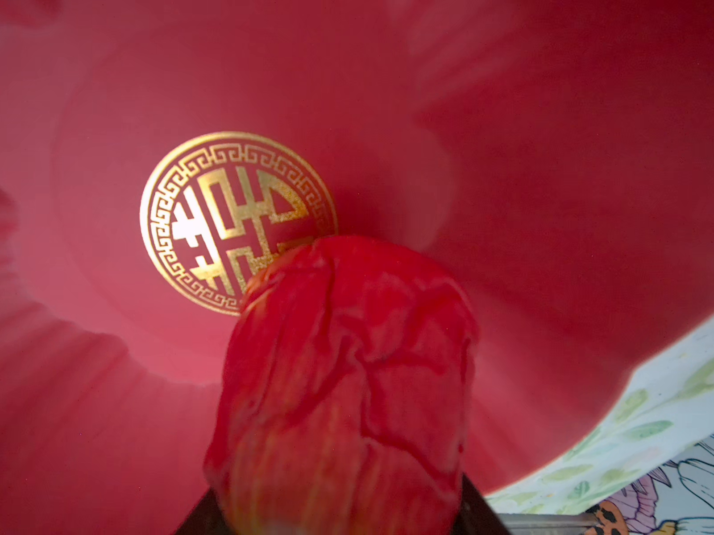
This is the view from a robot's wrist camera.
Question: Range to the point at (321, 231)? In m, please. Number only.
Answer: 0.10

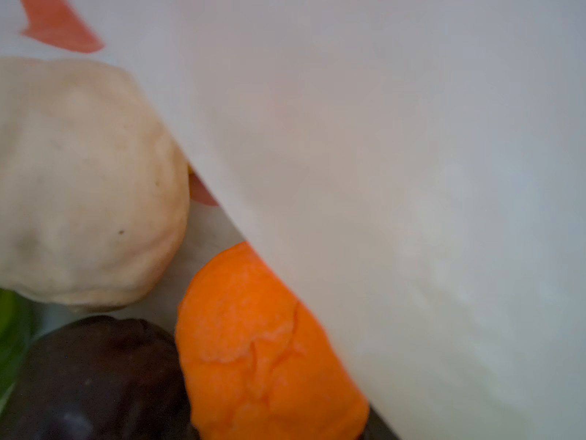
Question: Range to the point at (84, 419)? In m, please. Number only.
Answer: 0.06

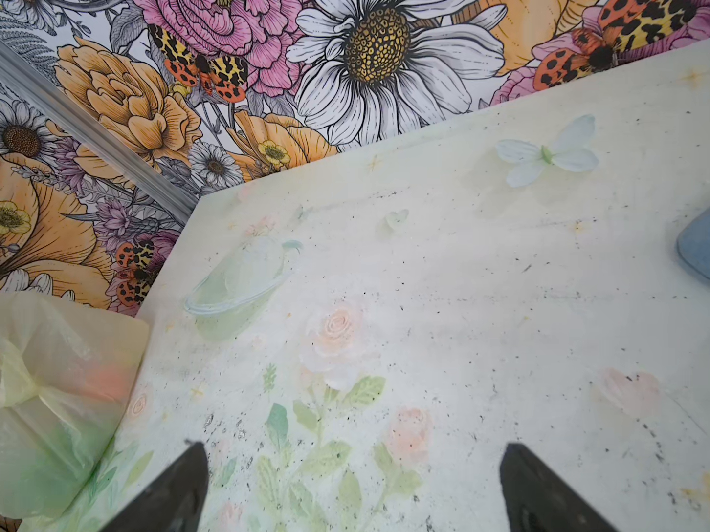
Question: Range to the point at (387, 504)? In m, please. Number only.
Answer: 0.28

